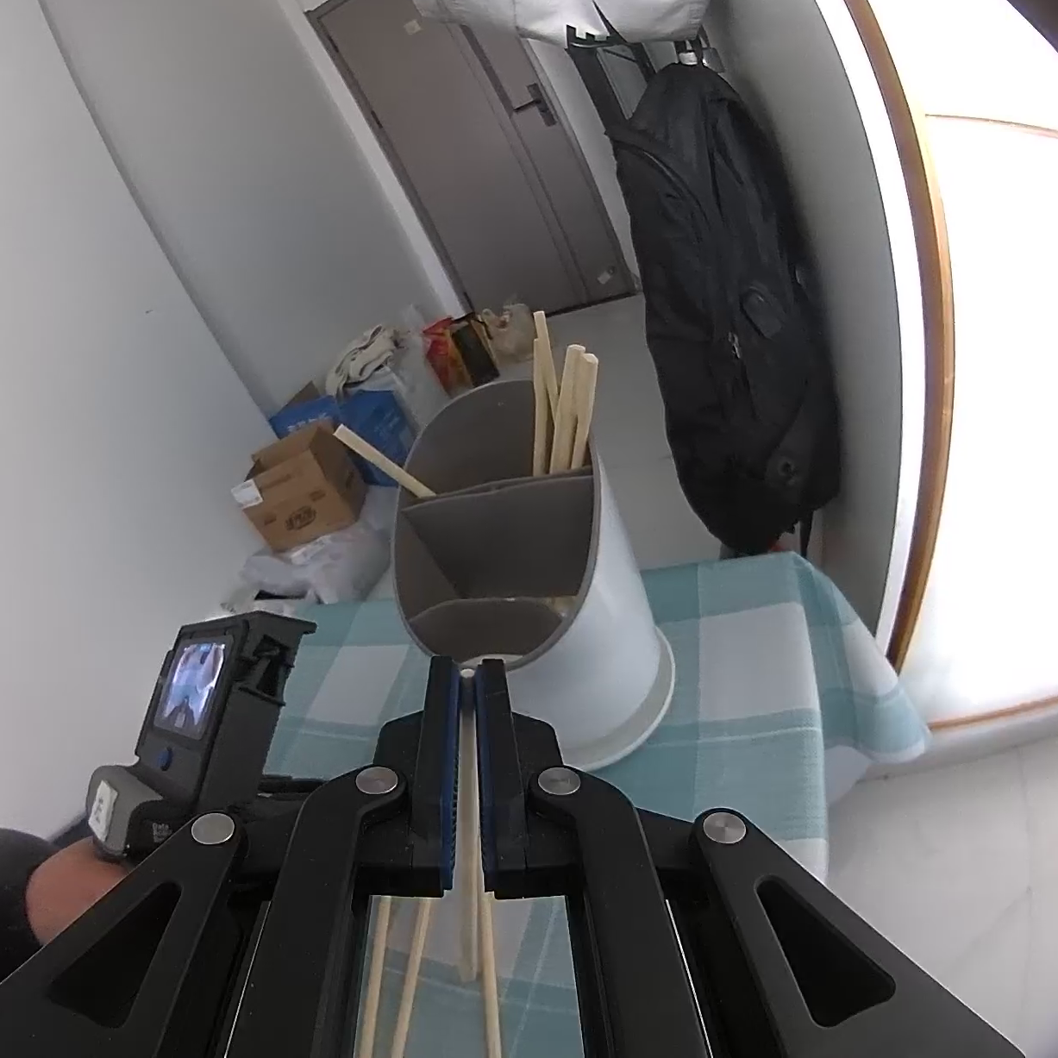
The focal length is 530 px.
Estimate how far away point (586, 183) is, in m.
1.91
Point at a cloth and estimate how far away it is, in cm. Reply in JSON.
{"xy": [781, 674], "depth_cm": 24.7}
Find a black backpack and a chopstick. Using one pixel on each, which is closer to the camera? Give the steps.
Black backpack: pixel (734, 324), depth: about 34.1 cm
Chopstick: pixel (346, 437), depth: about 25.9 cm
Compare the depths: 25.9 < 34.1
Answer: chopstick
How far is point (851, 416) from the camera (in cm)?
33.3
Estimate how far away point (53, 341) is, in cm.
84.5
